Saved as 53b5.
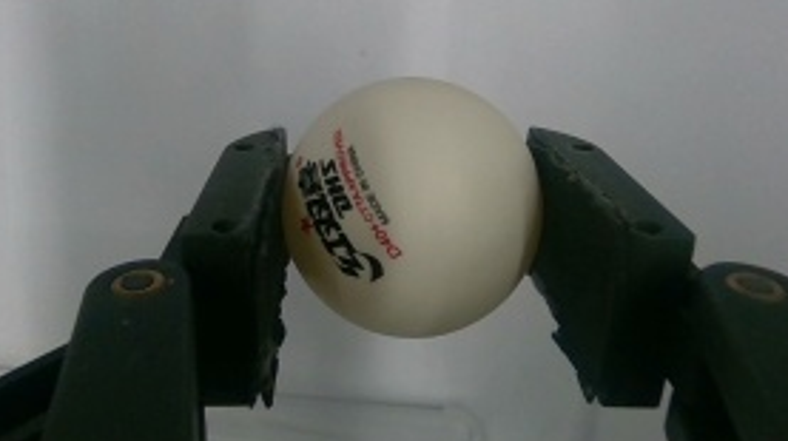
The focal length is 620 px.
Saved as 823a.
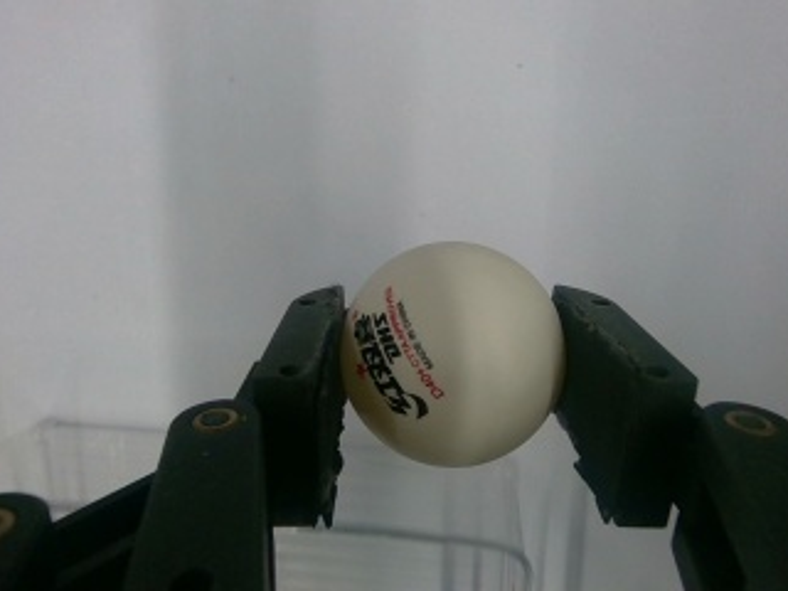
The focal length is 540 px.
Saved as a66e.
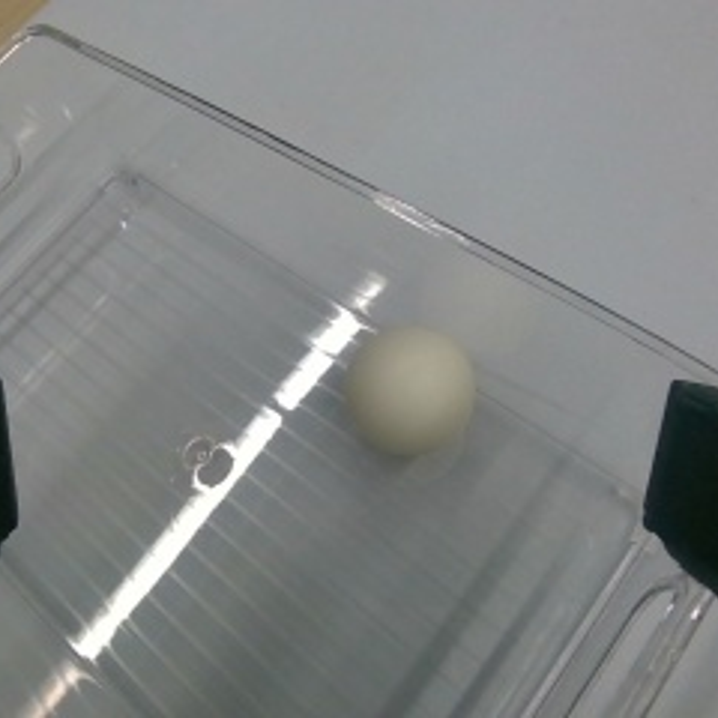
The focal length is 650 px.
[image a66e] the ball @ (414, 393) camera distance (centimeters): 20
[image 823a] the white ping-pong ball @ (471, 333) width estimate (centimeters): 3
